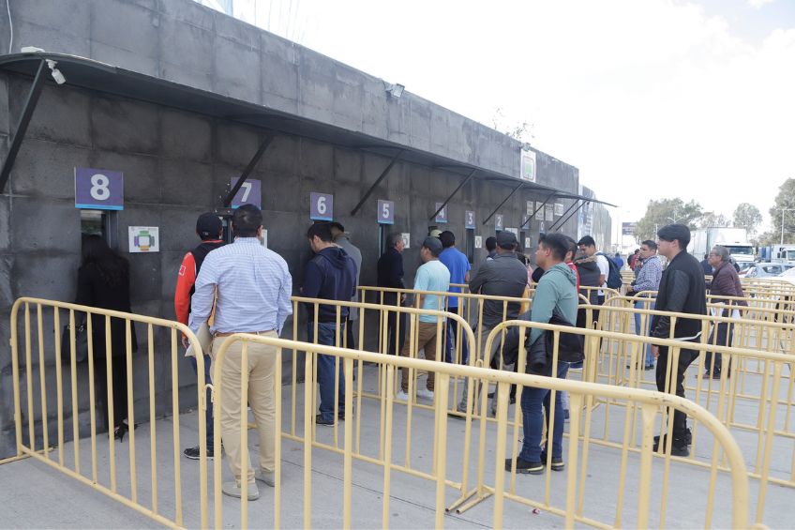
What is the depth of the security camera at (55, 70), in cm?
354.7
